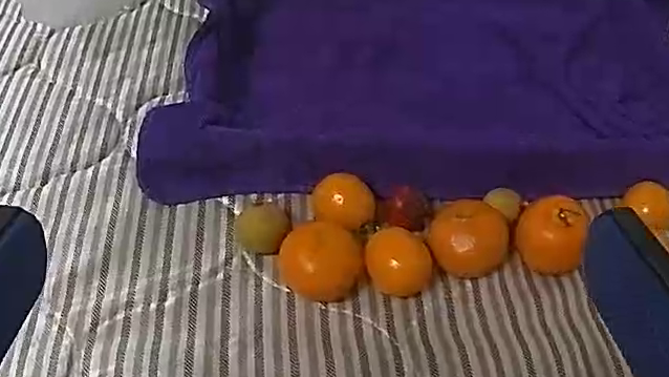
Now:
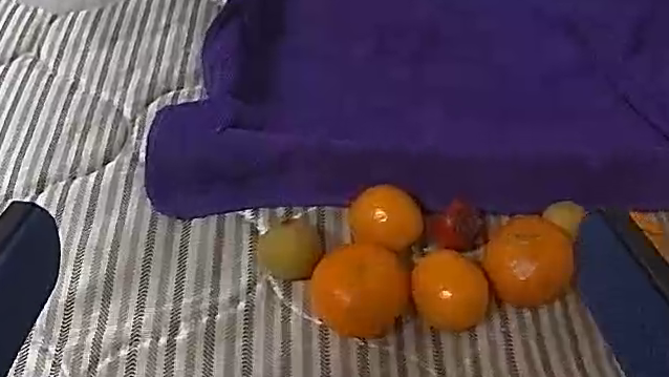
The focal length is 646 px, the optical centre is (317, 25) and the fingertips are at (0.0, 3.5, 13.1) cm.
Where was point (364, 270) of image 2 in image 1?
[323, 245]
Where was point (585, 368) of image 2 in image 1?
[519, 328]
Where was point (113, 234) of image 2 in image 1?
[109, 218]
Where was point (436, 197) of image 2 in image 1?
[387, 184]
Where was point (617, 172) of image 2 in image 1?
[551, 163]
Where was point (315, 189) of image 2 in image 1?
[284, 178]
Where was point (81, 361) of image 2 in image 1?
[83, 324]
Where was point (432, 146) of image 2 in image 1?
[389, 141]
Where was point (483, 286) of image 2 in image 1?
[428, 258]
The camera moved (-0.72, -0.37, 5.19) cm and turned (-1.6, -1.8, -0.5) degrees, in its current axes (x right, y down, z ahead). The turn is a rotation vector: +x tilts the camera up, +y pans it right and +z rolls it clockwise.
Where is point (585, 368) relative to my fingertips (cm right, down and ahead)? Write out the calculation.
In image 1: (519, 328)
Lens distortion: too large to triangulate
Depth ≈ 23.5 cm
Right of the camera ≈ 11.7 cm
Down from the camera ≈ 14.9 cm
Offset = (right, down, depth) − fingertips = (11.7, 14.9, 23.5) − (0.0, 3.5, 13.1) = (11.7, 11.4, 10.4) cm
Between the fingers? no
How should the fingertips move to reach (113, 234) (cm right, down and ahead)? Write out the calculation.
In image 1: (109, 218)
Lens distortion: large, but it has little effect on this depth
Corrected for the turn = (109, 218) rotated by (1.6, 1.8, 0.5) degrees = (131, 195)
Shift in y = 195 − 234 = -39 px
Pixels from centre = 195 − 25 = 170 px
Depth = (focal length × move down − pixels from centre × move ahead) / shift = (646 × (-0.37) − 170 × 5.19) / (-39) = (-239.02 − 882.3) / (-39) = -1121.32 / (-39) = 28.8 cm
Right of the camera ≈ -9.8 cm
Down from the camera ≈ 10.0 cm
Offset = (right, down, depth) − fingertips = (-9.8, 10.0, 28.8) − (0.0, 3.5, 13.1) = (-9.8, 6.5, 15.7) cm
Between the fingers? no
